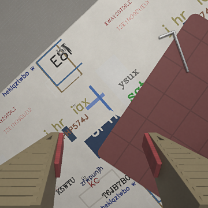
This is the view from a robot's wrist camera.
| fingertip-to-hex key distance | 10 in. |
